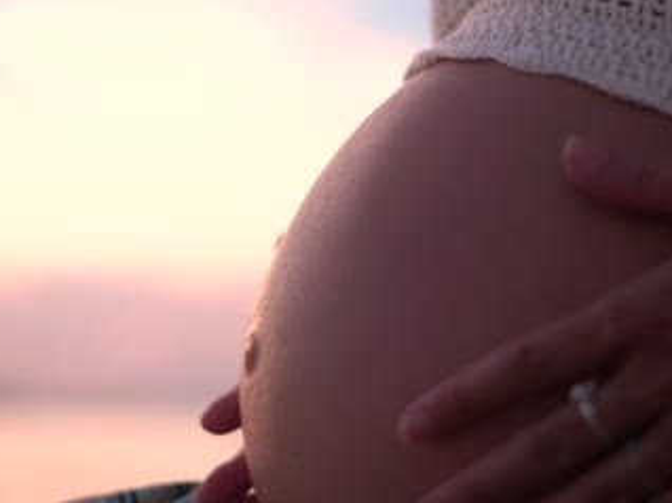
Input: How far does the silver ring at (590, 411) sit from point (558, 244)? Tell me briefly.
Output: From point (558, 244) to the silver ring at (590, 411) it is 60 millimeters.
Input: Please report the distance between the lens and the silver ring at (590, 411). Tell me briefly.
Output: From the lens, the silver ring at (590, 411) is about 559 millimeters away.
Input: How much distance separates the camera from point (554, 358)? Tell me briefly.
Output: The z-distance from the camera to point (554, 358) is 563 millimeters.
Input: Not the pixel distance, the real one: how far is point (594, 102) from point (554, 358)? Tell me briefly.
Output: Point (594, 102) and point (554, 358) sit about 102 millimeters from each other.
